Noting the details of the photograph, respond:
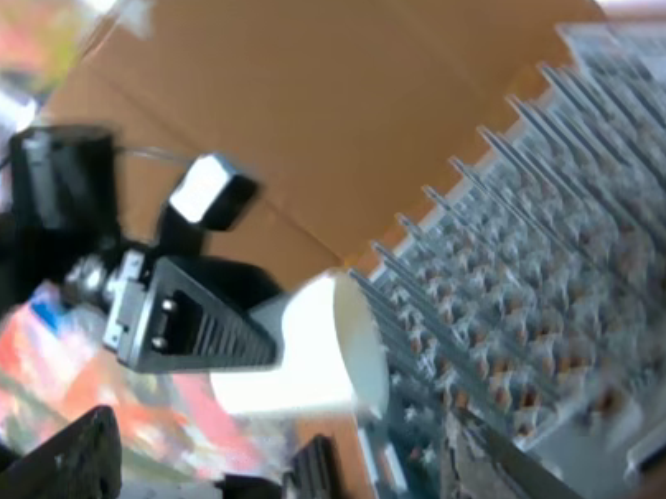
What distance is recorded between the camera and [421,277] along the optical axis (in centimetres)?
77.4

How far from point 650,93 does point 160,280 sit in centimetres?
60.7

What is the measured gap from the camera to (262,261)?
1.01 meters

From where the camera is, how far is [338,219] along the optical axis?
100.2 cm

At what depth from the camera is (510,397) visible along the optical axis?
53.3 centimetres

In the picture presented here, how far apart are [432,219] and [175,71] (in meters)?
0.48

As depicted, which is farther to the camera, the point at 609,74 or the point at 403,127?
the point at 403,127

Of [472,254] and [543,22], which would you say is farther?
[543,22]

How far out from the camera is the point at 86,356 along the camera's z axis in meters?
1.04

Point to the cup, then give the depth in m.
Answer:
[310,359], 0.274 m

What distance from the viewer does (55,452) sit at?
69mm

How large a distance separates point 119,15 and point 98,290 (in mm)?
662

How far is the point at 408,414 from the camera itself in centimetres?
61.6

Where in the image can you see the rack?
(576, 209)

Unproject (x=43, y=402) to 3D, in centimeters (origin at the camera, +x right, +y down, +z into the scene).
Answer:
(-61.6, 32.7, 106.8)

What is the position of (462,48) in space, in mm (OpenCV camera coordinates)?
(212, -335, 922)

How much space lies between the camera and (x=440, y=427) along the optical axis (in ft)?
1.89

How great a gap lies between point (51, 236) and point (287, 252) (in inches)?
26.59

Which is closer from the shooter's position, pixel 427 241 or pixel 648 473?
pixel 648 473
